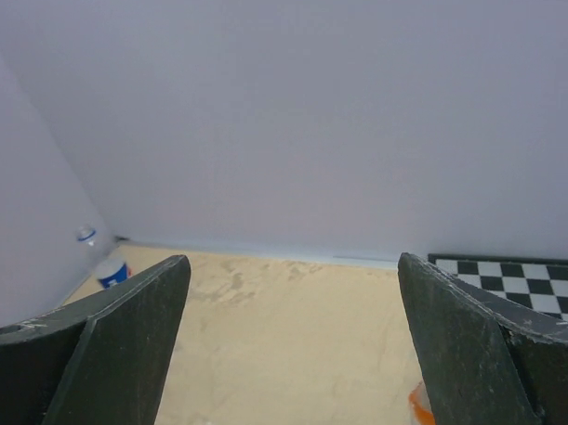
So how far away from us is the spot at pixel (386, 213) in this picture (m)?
0.684 meters.
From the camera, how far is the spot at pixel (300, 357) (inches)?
23.5 inches.
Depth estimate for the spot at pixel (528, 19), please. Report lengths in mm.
439 millimeters.
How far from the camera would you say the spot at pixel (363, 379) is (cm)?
54.3 centimeters.
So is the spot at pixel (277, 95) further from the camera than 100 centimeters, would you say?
No.
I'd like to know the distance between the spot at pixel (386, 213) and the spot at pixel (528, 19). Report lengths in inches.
14.2 inches.
